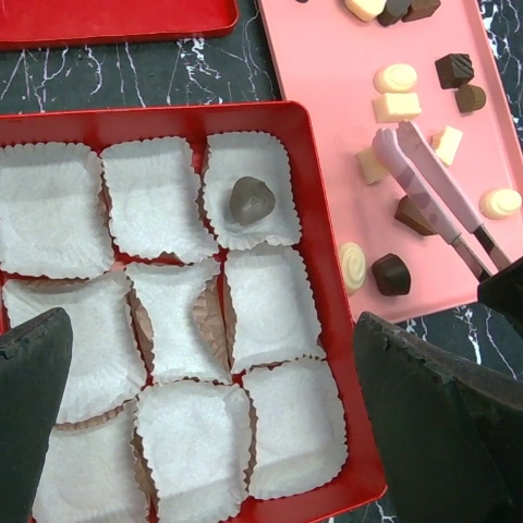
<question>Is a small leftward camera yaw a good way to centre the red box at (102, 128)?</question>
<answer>Yes.</answer>
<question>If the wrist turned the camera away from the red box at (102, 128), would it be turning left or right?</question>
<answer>Right.</answer>
